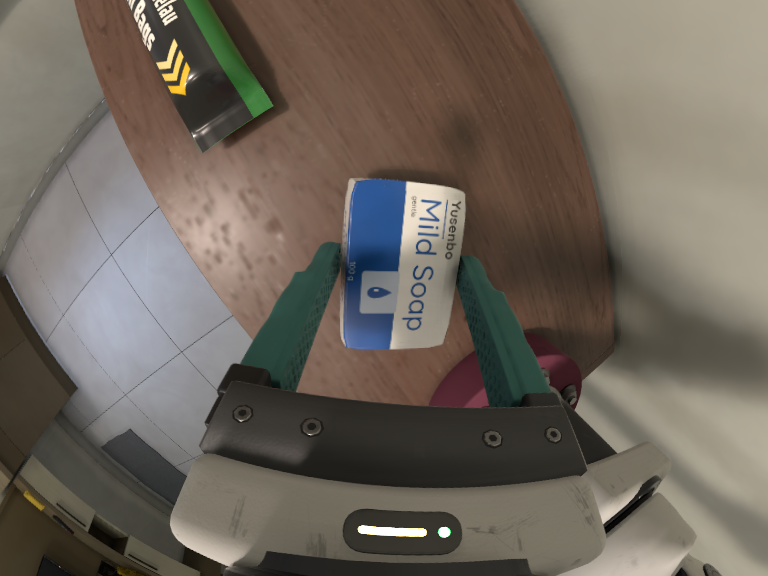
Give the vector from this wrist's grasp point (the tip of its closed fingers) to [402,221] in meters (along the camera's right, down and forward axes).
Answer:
(0.000, -0.018, -0.023)

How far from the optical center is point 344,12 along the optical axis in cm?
15.2

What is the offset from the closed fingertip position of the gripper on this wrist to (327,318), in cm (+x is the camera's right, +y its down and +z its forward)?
(-5.1, 3.8, 5.9)

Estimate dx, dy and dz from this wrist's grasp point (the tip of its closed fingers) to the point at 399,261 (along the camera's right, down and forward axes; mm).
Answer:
(-1, 1, -17)

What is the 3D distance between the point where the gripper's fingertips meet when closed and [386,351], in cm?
10.4

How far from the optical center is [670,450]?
0.858ft

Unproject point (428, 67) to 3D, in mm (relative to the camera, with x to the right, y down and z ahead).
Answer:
(32, -160, 178)

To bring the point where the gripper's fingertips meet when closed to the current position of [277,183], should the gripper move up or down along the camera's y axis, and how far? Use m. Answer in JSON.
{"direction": "up", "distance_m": 0.056}

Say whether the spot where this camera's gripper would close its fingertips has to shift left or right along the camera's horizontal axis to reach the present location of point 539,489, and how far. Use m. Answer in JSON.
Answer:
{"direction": "right", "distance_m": 0.021}

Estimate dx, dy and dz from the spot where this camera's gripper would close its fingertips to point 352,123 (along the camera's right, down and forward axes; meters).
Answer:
(-0.030, -0.097, 0.016)

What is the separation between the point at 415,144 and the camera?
0.646ft

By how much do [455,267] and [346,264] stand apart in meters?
0.06

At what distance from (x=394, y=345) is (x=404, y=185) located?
86mm

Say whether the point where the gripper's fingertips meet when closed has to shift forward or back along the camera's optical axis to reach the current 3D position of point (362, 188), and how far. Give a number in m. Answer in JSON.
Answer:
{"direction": "back", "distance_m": 0.032}

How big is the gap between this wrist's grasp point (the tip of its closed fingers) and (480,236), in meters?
0.10

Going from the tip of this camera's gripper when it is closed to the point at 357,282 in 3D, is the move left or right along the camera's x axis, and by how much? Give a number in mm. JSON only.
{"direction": "left", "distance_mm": 22}

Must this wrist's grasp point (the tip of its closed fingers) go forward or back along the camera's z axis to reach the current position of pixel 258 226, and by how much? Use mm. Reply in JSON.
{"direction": "forward", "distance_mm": 26}

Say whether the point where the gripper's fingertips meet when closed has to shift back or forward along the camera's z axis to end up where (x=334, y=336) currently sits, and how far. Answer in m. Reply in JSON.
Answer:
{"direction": "forward", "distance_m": 0.065}

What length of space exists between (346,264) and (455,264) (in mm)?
57

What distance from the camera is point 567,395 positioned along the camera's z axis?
0.25m
